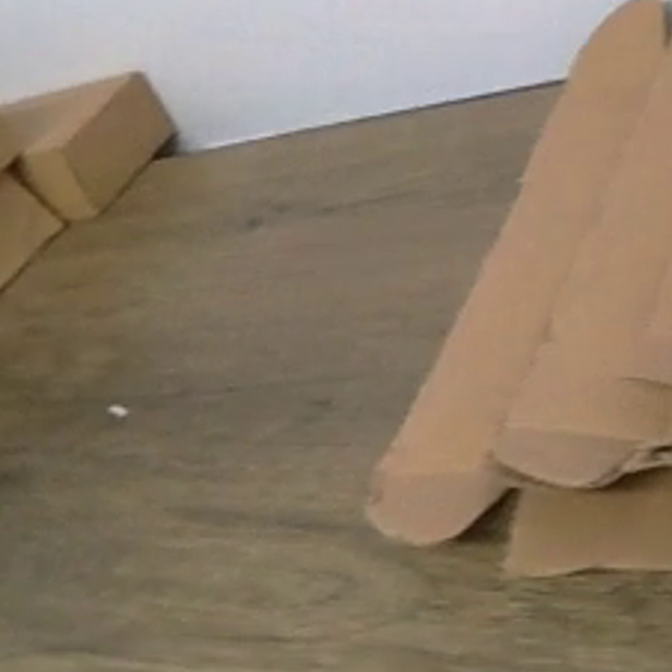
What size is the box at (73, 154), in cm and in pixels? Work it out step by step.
Real span ≈ 10.8 cm
Edge pixels: (18, 168), (173, 129)
Span in the image = sqrt((173 - 18)^2 + (168 - 129)^2) = 160 px
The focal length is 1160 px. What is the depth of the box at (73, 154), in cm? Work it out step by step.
Distance = focal length * real span / span in the image = 1160 * 10.8 / 160 = 78.3 cm
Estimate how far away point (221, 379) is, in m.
0.54
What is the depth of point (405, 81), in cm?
70.7
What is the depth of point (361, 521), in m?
0.42
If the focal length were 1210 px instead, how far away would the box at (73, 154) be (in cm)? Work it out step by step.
Distance = focal length * real span / span in the image = 1210 * 10.8 / 160 = 81.7 cm
